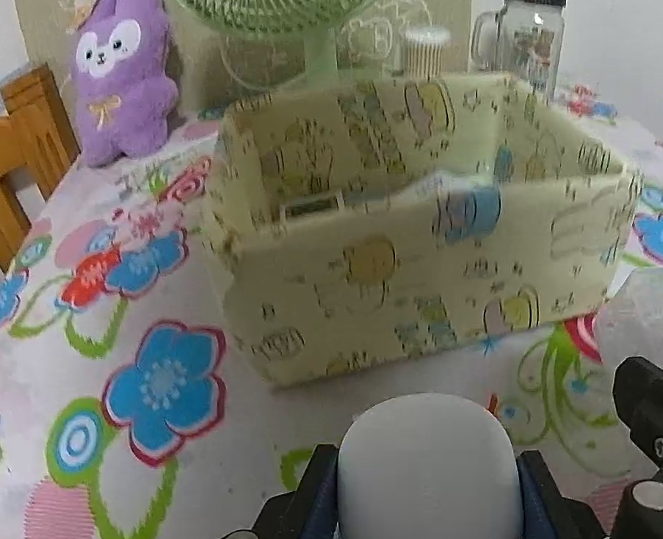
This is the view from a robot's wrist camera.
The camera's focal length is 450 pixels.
Weighing the pale yellow patterned storage box seen at (420, 275) against the cotton swab tub seen at (425, 48) for camera distance, the nearer is the pale yellow patterned storage box.
Weighing the purple plush toy seen at (126, 70) against the spot at pixel (452, 234) for camera distance, the nearer is the spot at pixel (452, 234).
Weighing the spot at pixel (571, 35) against the spot at pixel (505, 306) for camera distance, the nearer is the spot at pixel (505, 306).
Weighing the spot at pixel (598, 267) against the spot at pixel (71, 360) for camera distance, the nearer is the spot at pixel (598, 267).
Weighing the spot at pixel (617, 332) against the spot at pixel (178, 332) for camera distance, the nearer is the spot at pixel (617, 332).
The distance of the cotton swab tub seen at (425, 48) from the purple plush toy seen at (126, 70) is about 34.1 centimetres.
